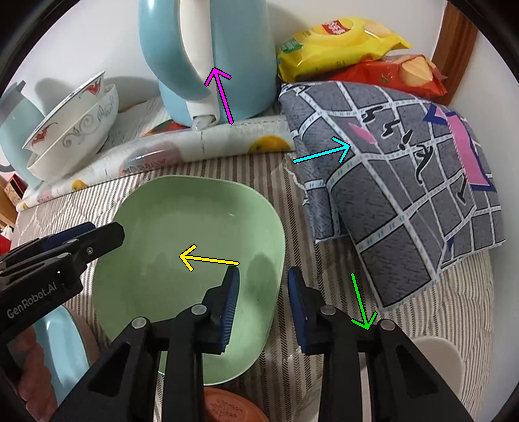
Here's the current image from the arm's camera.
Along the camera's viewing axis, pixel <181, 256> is 14.8 cm out.
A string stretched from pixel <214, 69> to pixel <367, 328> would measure 21.2 cm.
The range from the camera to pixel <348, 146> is 10.8 cm.
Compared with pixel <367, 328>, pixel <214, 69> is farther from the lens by 7.0 cm.
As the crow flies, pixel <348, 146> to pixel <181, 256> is 14.3 cm.
